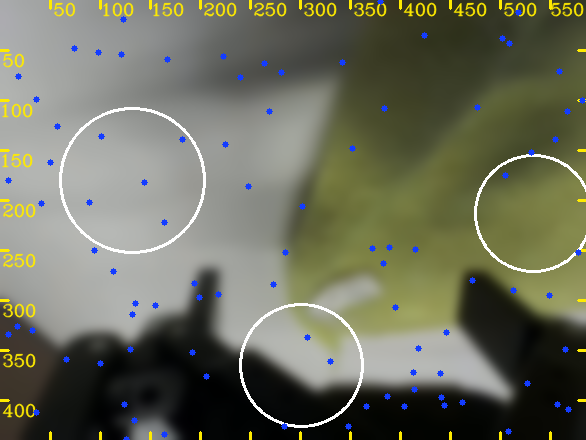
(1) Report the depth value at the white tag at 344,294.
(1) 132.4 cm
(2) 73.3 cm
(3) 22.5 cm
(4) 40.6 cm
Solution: (3) 22.5 cm
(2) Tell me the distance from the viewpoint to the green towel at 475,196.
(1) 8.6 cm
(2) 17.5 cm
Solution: (2) 17.5 cm
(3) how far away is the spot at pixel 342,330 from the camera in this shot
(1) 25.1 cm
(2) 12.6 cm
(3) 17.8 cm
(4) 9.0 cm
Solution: (1) 25.1 cm
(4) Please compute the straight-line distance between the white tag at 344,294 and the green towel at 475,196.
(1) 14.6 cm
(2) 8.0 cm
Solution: (2) 8.0 cm
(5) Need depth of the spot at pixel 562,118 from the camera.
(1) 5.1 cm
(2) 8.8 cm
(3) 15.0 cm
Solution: (3) 15.0 cm
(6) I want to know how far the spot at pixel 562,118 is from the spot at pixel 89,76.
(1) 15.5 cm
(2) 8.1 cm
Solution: (1) 15.5 cm
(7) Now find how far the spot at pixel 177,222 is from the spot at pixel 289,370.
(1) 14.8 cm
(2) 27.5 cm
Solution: (1) 14.8 cm
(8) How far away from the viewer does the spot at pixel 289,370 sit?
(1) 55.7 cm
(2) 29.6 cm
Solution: (2) 29.6 cm
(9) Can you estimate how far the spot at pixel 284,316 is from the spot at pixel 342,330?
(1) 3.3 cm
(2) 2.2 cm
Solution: (1) 3.3 cm
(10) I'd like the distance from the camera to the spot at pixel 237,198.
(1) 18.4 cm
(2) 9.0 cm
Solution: (1) 18.4 cm
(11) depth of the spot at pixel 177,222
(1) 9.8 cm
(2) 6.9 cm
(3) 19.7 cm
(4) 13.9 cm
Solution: (3) 19.7 cm
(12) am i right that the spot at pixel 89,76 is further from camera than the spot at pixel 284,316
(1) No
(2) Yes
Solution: (1) No
